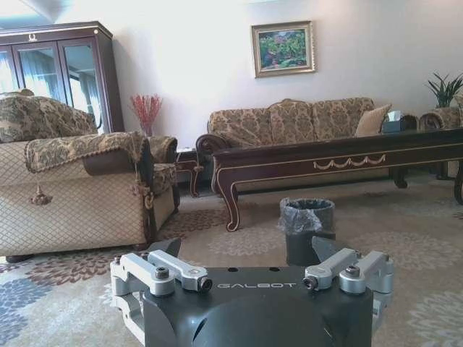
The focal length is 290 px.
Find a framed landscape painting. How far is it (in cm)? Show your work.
Pixel: (282, 45)
Opposite edges: (253, 51), (313, 46)
Span in pixels = √((313 − 253)² + (51 − 46)²) = 60 px
Physical span ≈ 77.0 cm
Distance from the camera = focal length × physical span ÷ span in pixels = 290 × 77.0 ÷ 60 = 372.2 cm
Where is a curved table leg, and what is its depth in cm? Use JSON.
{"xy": [399, 173], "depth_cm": 245.6}
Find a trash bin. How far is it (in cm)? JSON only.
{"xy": [306, 218], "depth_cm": 113.6}
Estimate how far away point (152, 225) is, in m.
1.65
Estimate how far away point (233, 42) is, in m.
3.64
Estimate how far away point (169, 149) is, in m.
2.31
